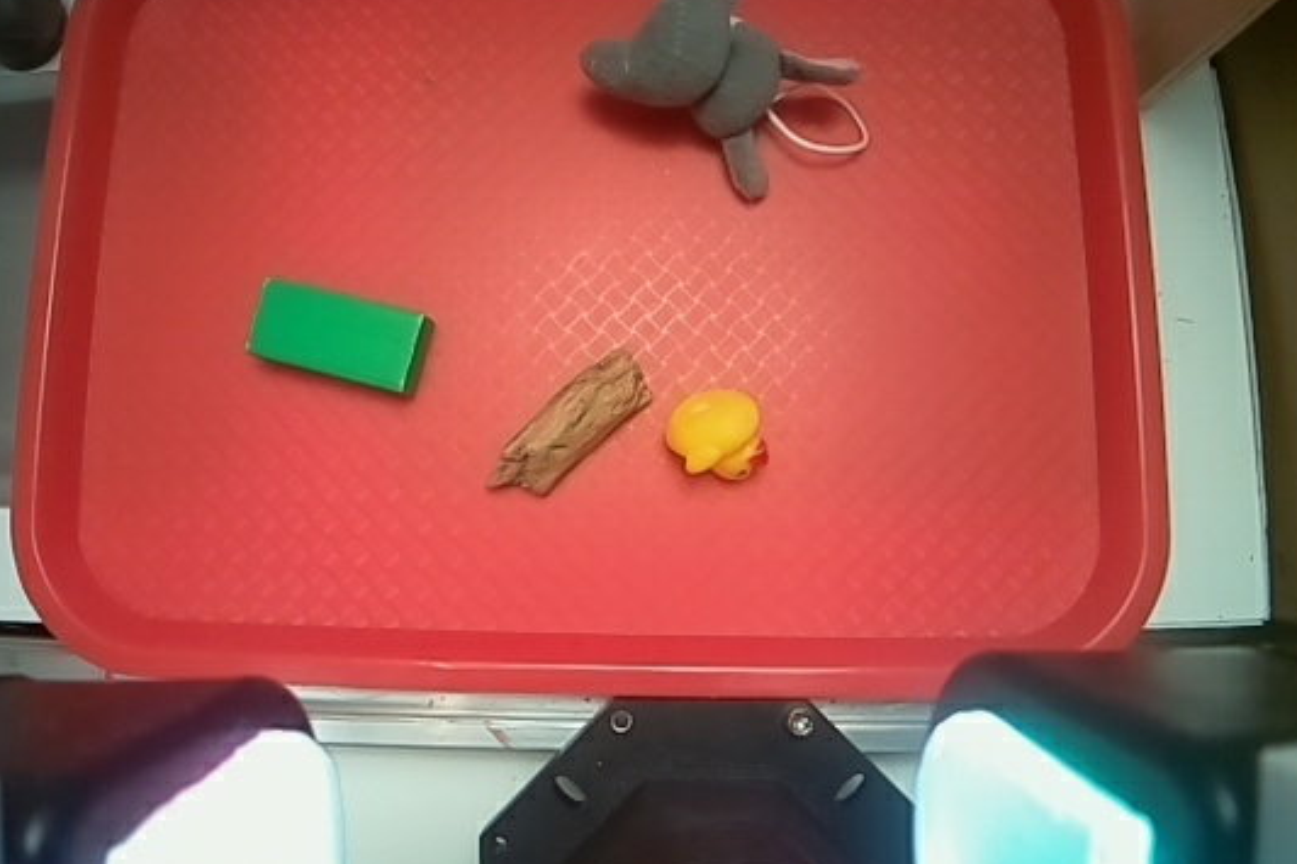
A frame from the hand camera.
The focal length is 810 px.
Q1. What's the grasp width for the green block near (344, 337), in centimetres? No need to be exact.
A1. 3 centimetres

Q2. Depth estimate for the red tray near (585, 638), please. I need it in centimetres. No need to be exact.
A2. 29 centimetres

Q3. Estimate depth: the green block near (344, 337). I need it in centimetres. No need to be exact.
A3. 29 centimetres

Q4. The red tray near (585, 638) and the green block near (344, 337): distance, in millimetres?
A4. 140 millimetres

